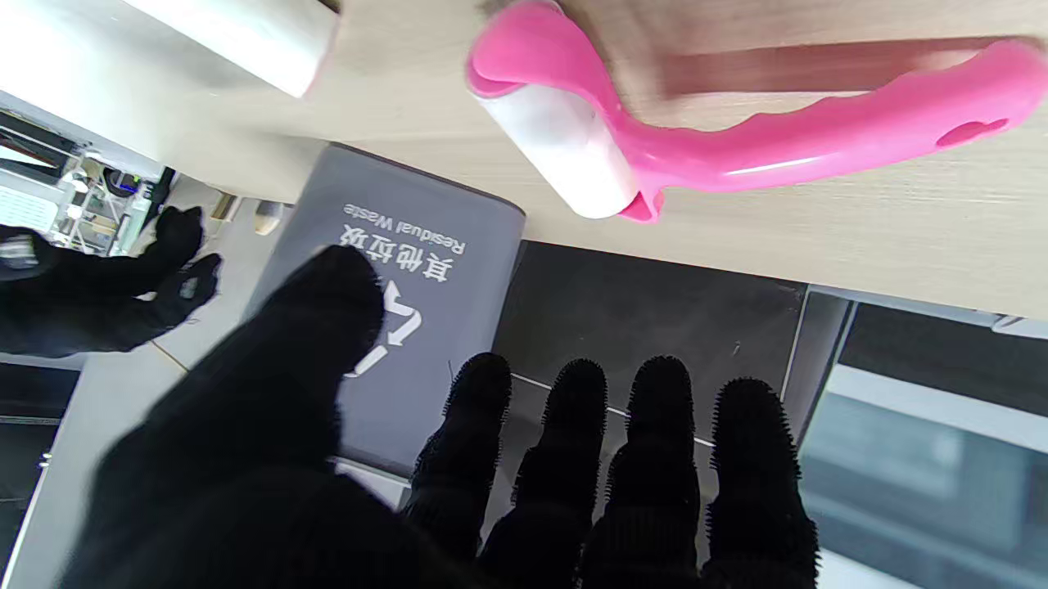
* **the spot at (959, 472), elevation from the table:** 0.100 m
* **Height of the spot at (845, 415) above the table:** 0.081 m
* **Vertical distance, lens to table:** 0.131 m
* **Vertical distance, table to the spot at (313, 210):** 0.064 m
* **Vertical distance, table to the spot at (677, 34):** 0.000 m
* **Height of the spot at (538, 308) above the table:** 0.061 m
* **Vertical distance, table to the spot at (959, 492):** 0.115 m
